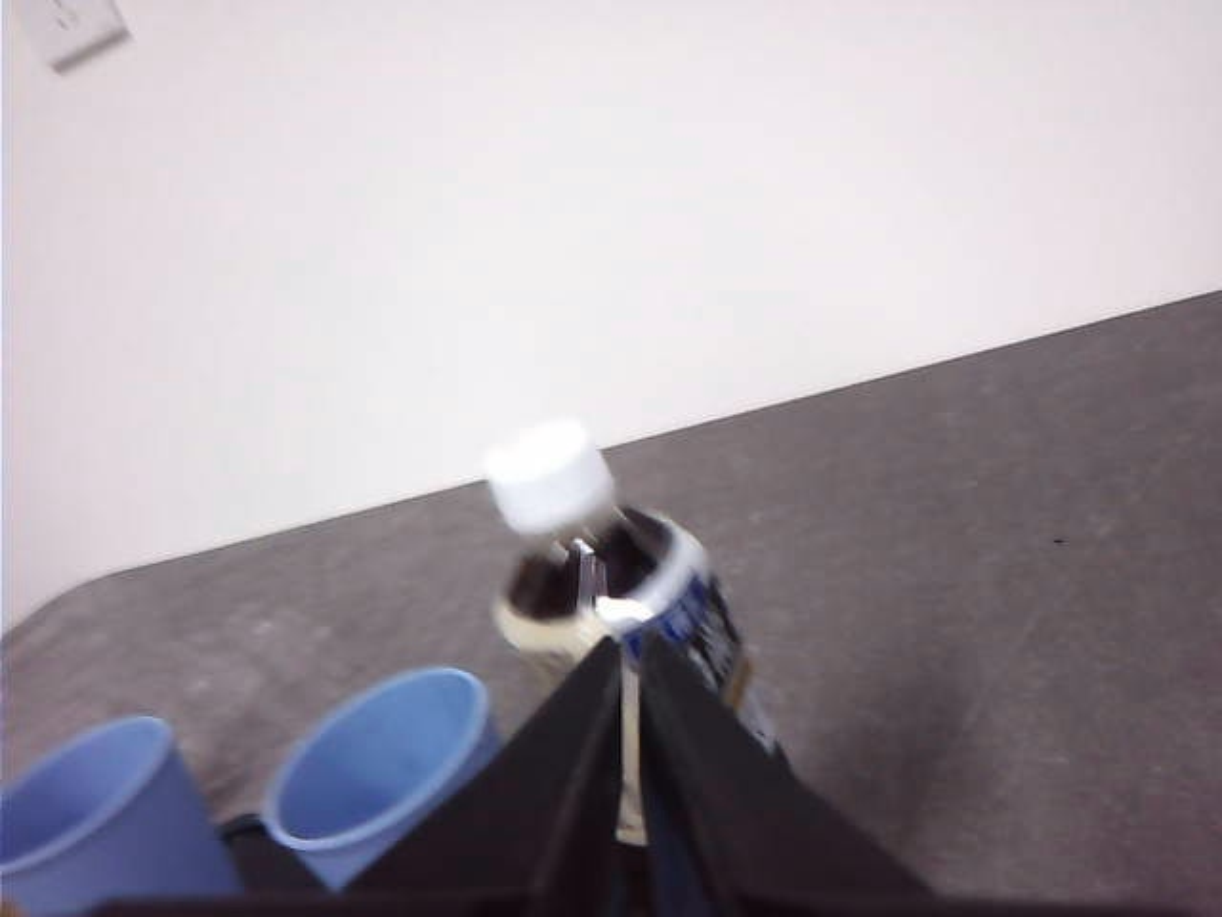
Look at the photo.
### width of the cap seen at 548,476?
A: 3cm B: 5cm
A

